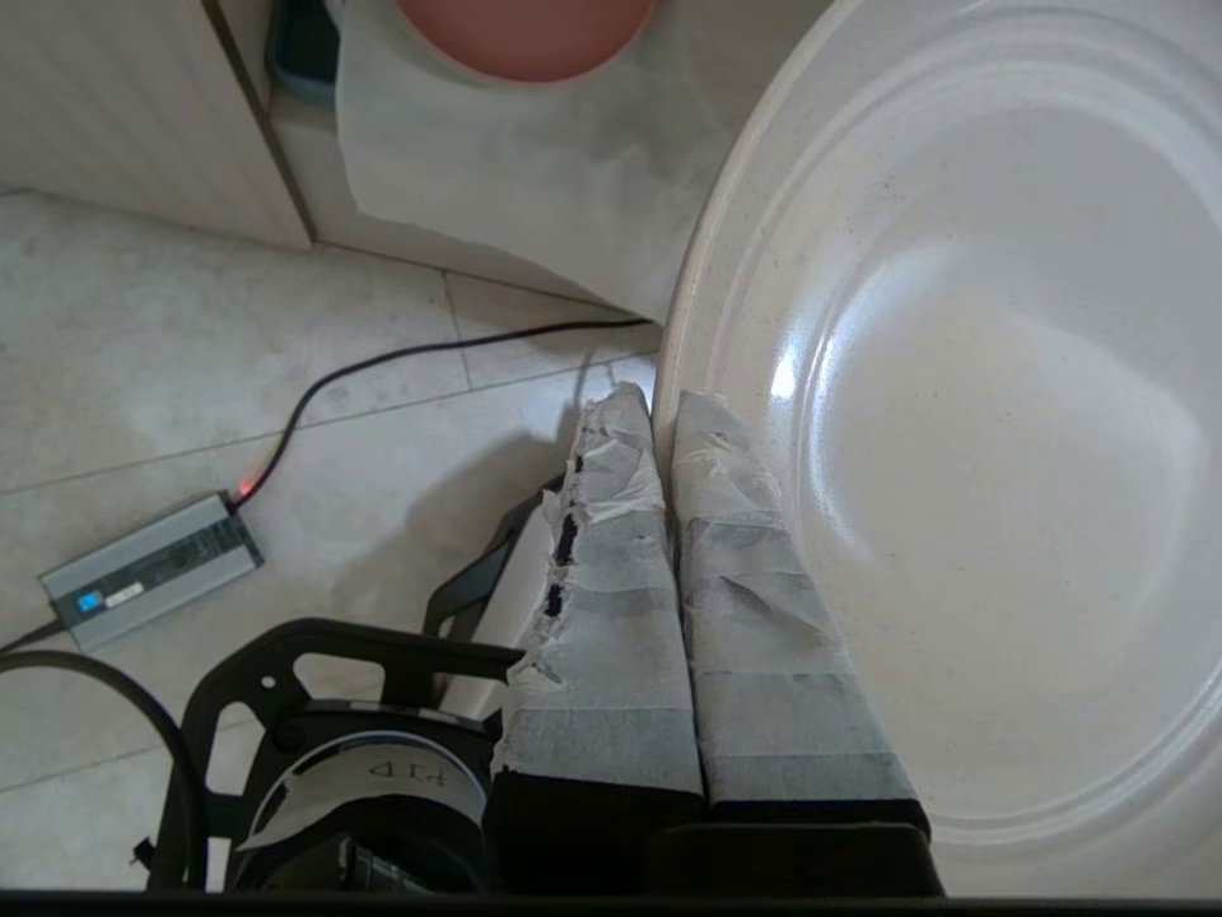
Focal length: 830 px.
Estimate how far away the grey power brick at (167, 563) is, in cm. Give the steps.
Real size ≈ 22.9 cm
Opposite edges: (58, 616), (244, 526)
Size in pixels = √((244 - 58)² + (616 - 526)²) = 207 px
Depth = focal length · real size / size in pixels = 830 · 22.9 / 207 = 91.8 cm
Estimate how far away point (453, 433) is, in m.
1.071
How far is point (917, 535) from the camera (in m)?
0.172
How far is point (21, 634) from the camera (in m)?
0.982
